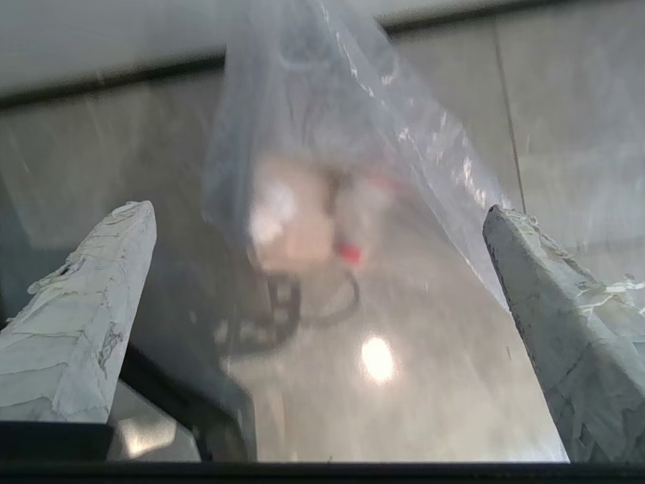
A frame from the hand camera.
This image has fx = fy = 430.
pixel <175, 314> depth estimate: 65.1 centimetres
the trash bag near <324, 134> camera depth: 37.2 centimetres
closest between pixel <66, 34> and pixel <365, 361>: Pixel <66, 34>
